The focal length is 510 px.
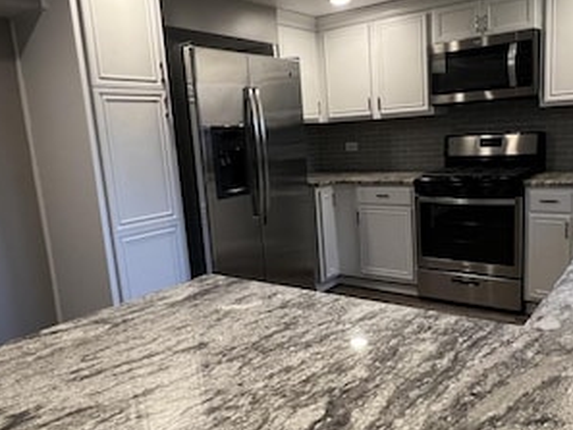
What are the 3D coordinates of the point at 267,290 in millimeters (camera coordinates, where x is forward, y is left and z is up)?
(1310, 40, -195)

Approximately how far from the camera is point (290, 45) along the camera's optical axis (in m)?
3.93

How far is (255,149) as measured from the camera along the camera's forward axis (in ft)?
10.6

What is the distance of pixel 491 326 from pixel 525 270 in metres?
2.47

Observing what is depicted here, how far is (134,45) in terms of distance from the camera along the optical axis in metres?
2.75

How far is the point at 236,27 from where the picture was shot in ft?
11.6

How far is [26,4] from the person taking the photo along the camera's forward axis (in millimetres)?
2630

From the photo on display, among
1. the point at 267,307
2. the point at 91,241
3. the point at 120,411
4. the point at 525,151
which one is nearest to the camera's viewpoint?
the point at 120,411

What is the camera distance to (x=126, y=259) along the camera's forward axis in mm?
2765

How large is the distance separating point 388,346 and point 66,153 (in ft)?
7.74

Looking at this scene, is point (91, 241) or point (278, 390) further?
point (91, 241)

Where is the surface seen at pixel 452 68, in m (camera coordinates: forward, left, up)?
(3.42, -1.17, 1.01)

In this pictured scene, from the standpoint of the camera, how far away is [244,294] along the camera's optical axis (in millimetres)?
1299

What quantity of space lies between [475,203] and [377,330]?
2521 millimetres

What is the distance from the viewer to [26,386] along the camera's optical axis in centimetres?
91

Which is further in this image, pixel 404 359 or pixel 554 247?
pixel 554 247

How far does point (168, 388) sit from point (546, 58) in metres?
3.20

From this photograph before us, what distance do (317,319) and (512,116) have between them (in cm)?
312

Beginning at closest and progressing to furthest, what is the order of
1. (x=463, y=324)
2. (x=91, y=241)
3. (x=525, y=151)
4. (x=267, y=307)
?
1. (x=463, y=324)
2. (x=267, y=307)
3. (x=91, y=241)
4. (x=525, y=151)

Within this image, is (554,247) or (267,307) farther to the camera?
(554,247)

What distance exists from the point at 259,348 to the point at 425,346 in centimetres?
31

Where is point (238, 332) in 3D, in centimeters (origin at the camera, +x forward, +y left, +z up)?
(105, 9, -24)

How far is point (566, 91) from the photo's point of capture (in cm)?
304
